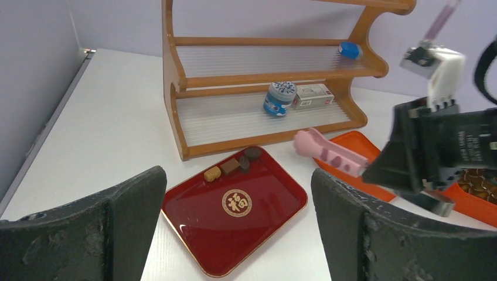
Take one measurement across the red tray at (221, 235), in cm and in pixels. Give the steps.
Actual span ≈ 23.9 cm
Edge pixels: (184, 244), (277, 163)
Span in the image = sqrt((277 - 184)^2 + (244 - 163)^2) = 123 px
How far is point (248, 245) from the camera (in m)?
0.419
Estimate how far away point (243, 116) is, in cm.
61.7
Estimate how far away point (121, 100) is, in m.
0.566
